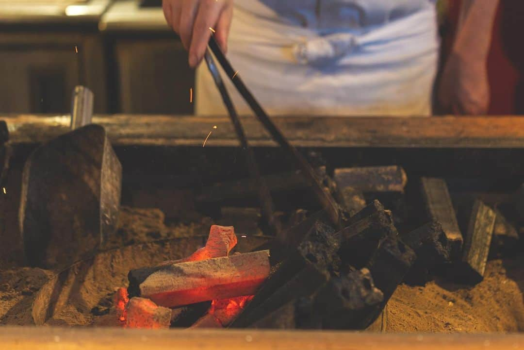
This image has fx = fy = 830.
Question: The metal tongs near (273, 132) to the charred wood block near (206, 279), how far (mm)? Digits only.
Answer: 199

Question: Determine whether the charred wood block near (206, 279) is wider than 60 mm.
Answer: No

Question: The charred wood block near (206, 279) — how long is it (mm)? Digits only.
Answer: 158

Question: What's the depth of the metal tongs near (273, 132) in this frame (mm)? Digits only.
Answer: 999

